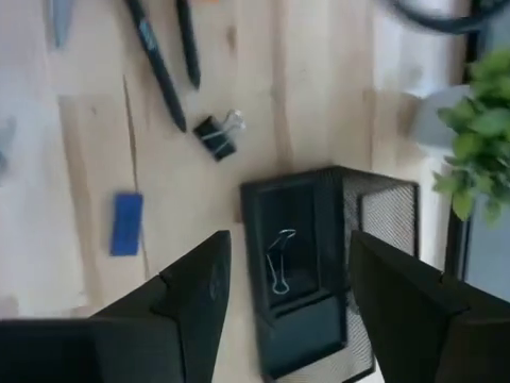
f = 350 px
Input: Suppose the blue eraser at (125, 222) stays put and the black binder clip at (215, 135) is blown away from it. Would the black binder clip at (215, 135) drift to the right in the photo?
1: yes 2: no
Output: 1
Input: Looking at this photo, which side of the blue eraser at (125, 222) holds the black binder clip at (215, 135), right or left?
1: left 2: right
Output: 2
